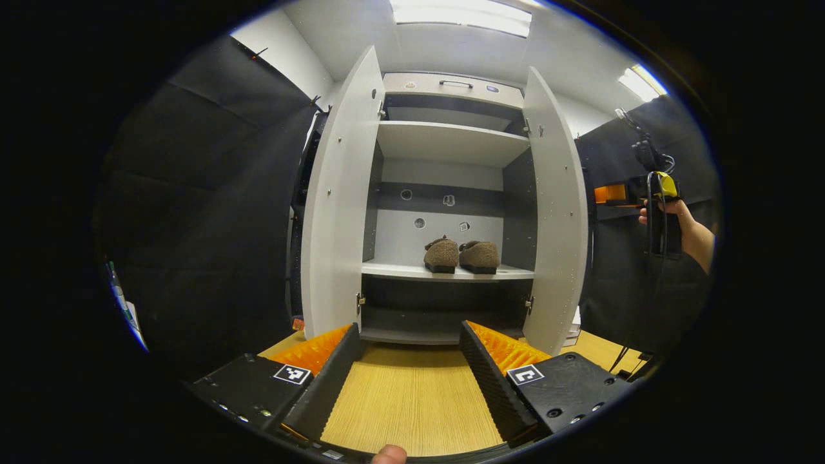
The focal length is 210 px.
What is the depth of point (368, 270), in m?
0.474
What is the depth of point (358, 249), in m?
0.445
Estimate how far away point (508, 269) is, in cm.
55.7
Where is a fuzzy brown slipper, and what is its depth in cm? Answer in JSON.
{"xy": [442, 249], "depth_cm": 45.8}
